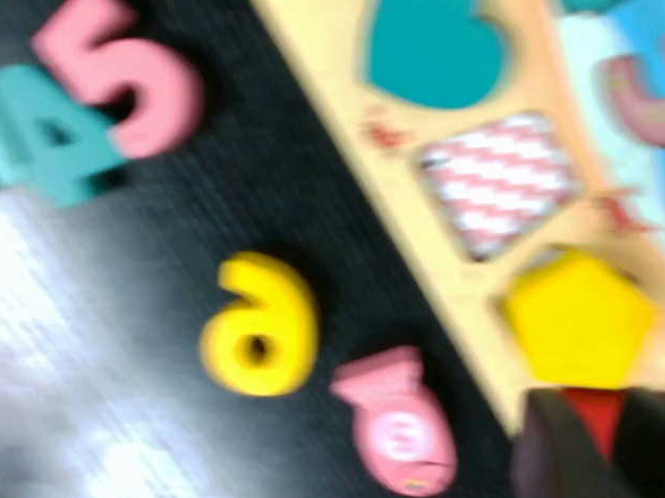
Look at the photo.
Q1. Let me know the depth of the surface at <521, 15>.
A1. 0.157m

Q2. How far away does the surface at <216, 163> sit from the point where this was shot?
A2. 0.177m

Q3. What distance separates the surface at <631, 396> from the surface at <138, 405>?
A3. 0.143m

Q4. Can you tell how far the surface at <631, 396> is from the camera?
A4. 0.109m

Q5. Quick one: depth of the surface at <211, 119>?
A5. 0.174m

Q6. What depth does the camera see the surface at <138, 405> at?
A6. 0.197m

